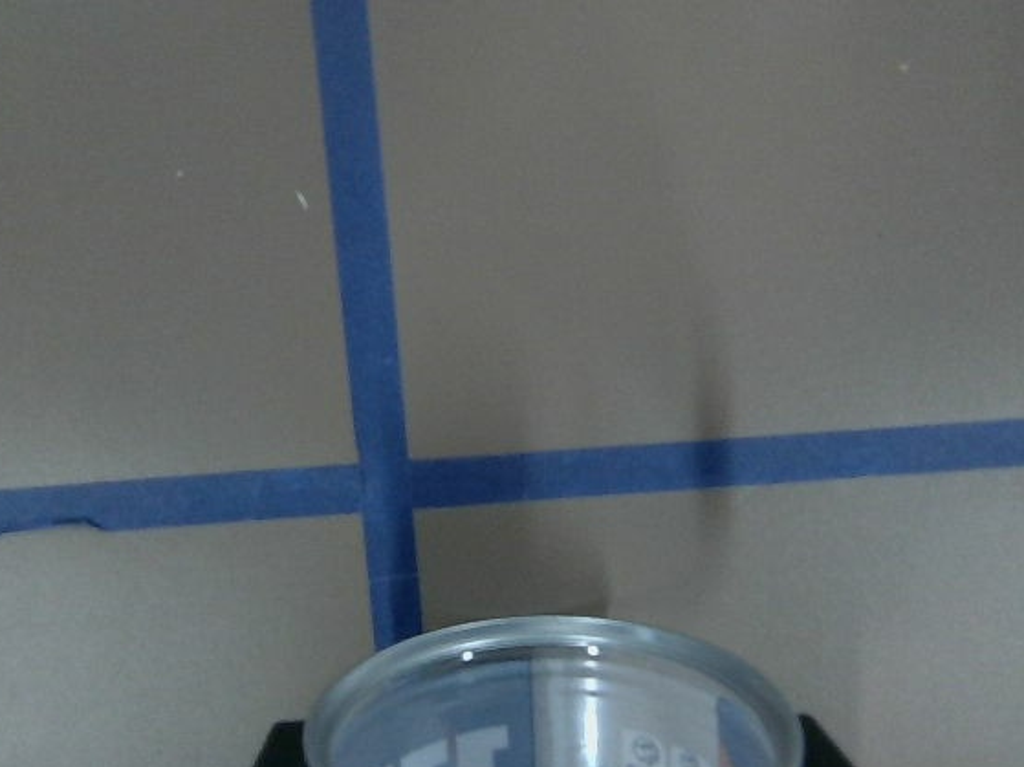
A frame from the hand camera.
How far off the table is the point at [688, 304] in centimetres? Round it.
approx. 0 cm
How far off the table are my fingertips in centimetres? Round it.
approx. 2 cm
